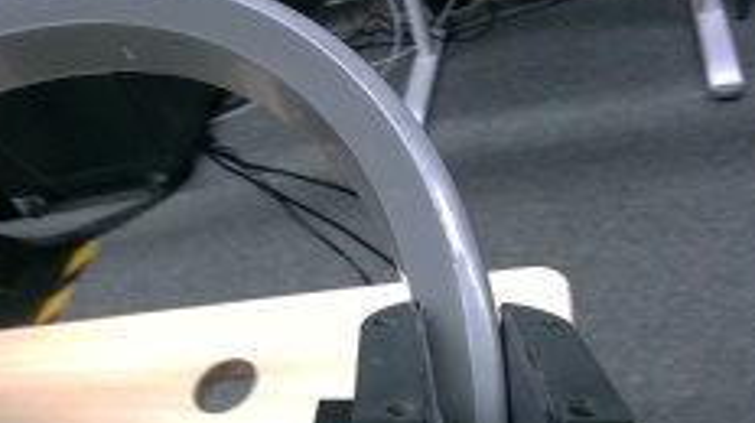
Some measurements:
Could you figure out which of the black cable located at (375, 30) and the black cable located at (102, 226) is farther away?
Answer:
the black cable located at (375, 30)
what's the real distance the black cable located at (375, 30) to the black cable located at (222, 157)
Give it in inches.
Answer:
about 25.7 inches
